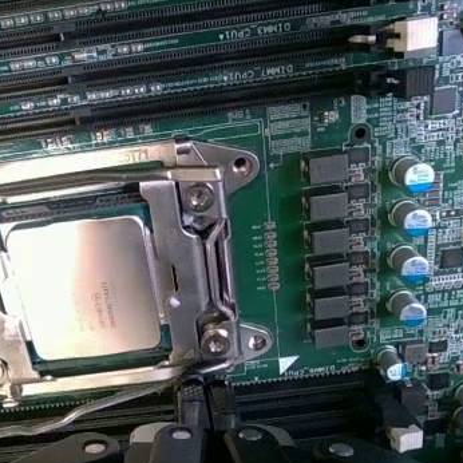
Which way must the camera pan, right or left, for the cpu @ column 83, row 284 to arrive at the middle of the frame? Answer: Left.
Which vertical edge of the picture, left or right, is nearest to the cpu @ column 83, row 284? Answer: Left.
